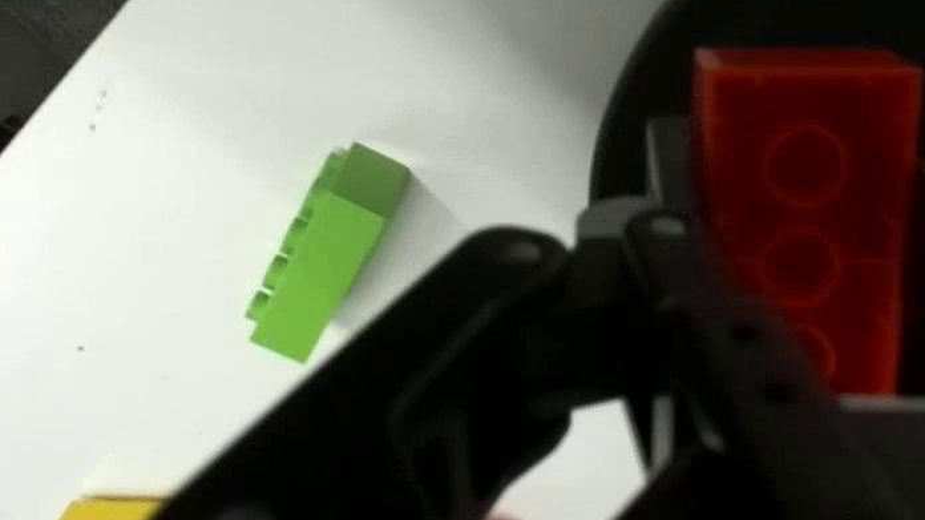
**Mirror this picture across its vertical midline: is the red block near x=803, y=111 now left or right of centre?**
left

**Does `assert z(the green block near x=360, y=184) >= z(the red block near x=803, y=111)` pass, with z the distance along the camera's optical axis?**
yes

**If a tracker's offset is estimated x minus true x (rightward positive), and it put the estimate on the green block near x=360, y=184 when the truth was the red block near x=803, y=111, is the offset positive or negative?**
negative

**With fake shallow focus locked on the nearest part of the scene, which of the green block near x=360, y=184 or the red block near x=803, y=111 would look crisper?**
the red block

